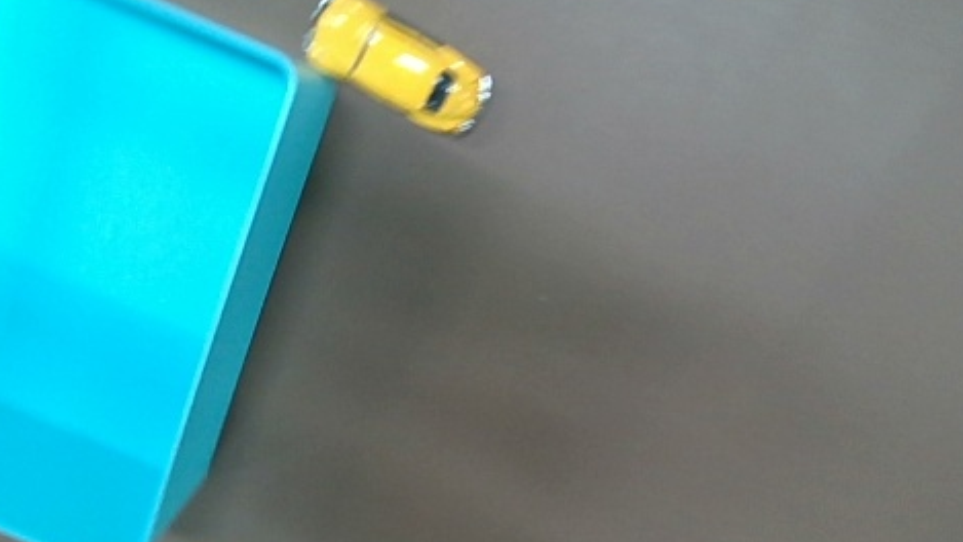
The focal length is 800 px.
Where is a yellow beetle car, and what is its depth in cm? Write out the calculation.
Location: (360, 44)
Edge pixels: (312, 15), (480, 111)
Span in pixels = sqrt((480 - 312)**2 + (111 - 15)**2) = 193 px
Physical span ~ 11.3 cm
Depth = focal length * physical span / span in pixels = 800 * 11.3 / 193 = 46.8 cm
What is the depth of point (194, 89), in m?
0.498
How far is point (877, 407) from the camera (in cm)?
50.9
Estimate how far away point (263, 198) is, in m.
0.419
